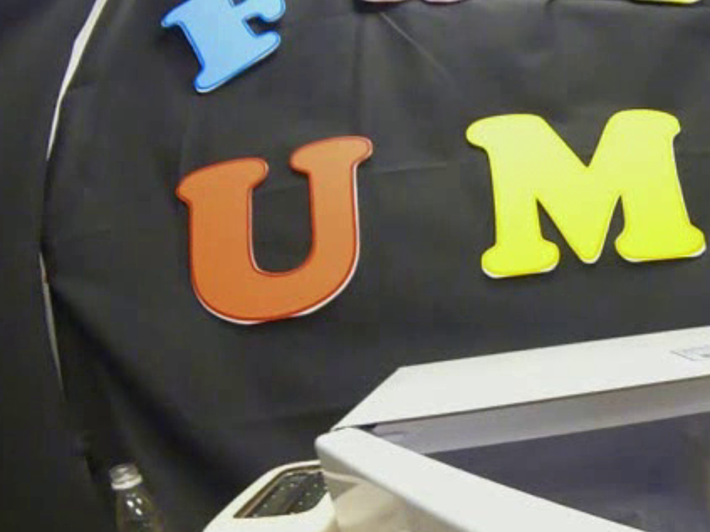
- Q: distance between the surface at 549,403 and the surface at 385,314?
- 46.2 centimeters.
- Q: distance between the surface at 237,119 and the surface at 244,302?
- 33.4 centimeters.
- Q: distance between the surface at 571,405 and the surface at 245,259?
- 59.0 centimeters.
